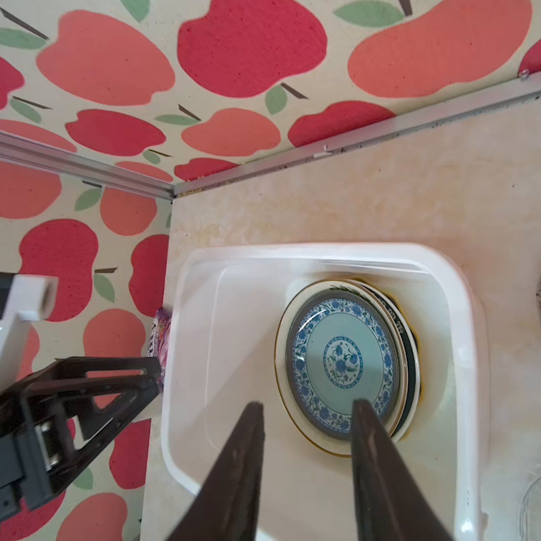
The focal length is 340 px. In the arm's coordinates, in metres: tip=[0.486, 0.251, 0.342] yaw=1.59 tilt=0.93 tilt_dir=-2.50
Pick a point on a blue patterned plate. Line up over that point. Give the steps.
Blue patterned plate: pixel (342, 364)
Spot straight below the gripper: (496, 353)
Error right in the image ≈ -0.153 m
Error up in the image ≈ -0.017 m
Image right, in the arm's axes = (cos(yaw), sin(yaw)) = (cos(1.59), sin(1.59)) = (-0.019, 1.000)
Image up, in the arm's axes = (-sin(yaw), cos(yaw)) = (-1.000, -0.019)
Move = error right × image right + error up × image up = -0.153 × (-0.019, 1.000) + (-0.017) × (-1.000, -0.019) = (0.020, -0.153) m
Target = tip + move = (0.486, 0.251) + (0.020, -0.153) = (0.506, 0.098) m
Distance to move = √(0.020² + (-0.153)²) = 0.154 m
Lined up to begin with (within 0.02 m)? 0.154 ≥ 0.02, so no
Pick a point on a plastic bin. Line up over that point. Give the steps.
Plastic bin: pixel (238, 285)
Spot straight below the gripper: (496, 353)
Error right in the image ≈ -0.285 m
Error up in the image ≈ 0.071 m
Image right, in the arm's axes = (cos(yaw), sin(yaw)) = (cos(1.59), sin(1.59)) = (-0.019, 1.000)
Image up, in the arm's axes = (-sin(yaw), cos(yaw)) = (-1.000, -0.019)
Move = error right × image right + error up × image up = -0.285 × (-0.019, 1.000) + 0.071 × (-1.000, -0.019) = (-0.066, -0.286) m
Target = tip + move = (0.486, 0.251) + (-0.066, -0.286) = (0.420, -0.035) m
Distance to move = √((-0.066)² + (-0.286)²) = 0.294 m
Lined up to begin with (within 0.02 m)? 0.294 ≥ 0.02, so no
